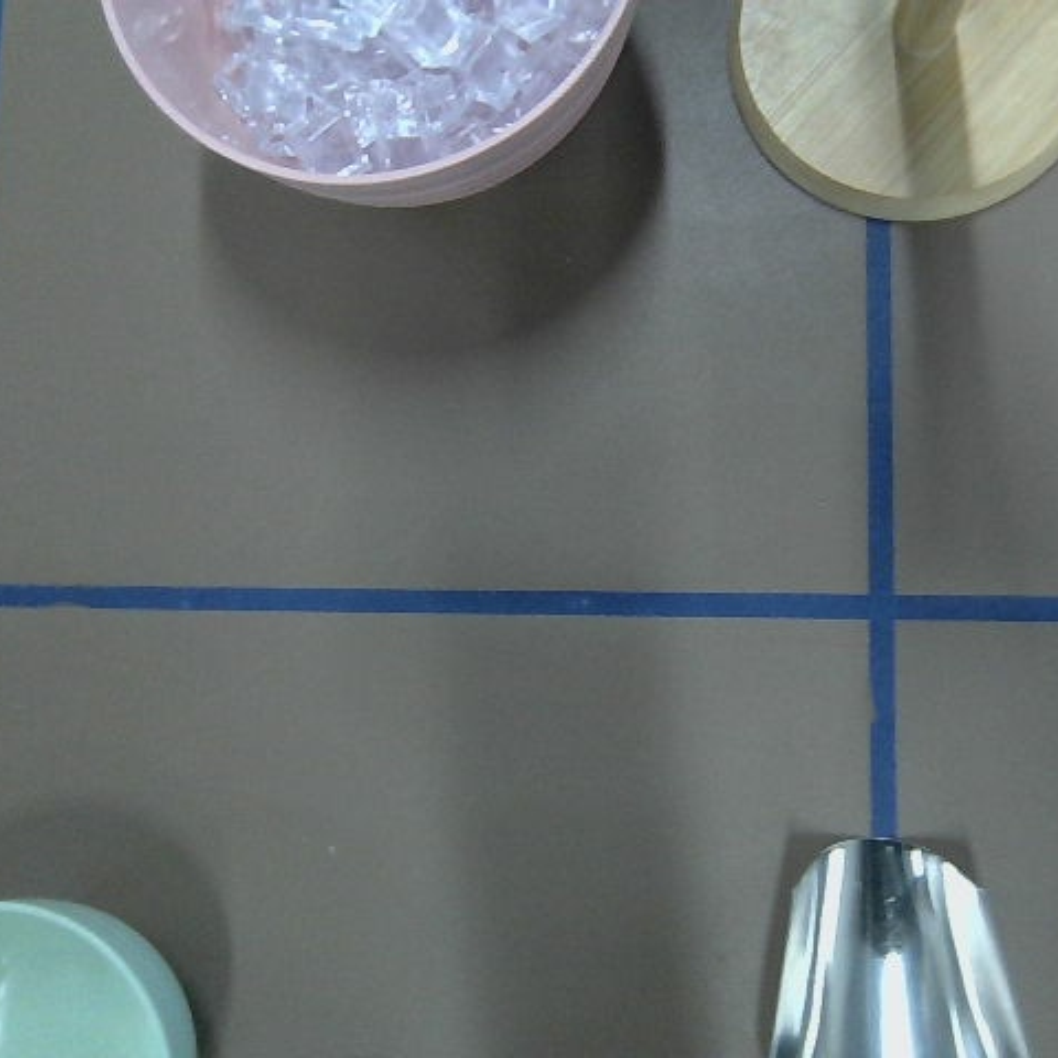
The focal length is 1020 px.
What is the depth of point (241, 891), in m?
0.423
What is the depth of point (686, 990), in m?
0.402
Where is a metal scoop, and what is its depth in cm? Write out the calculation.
Location: (891, 970)
Opposite edges: (785, 948), (997, 948)
Apparent span = 997 - 785 = 212 px
Physical span ≈ 7.9 cm
Distance from the camera = focal length × physical span / apparent span = 1020 × 7.9 / 212 = 38.0 cm
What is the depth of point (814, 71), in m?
0.417
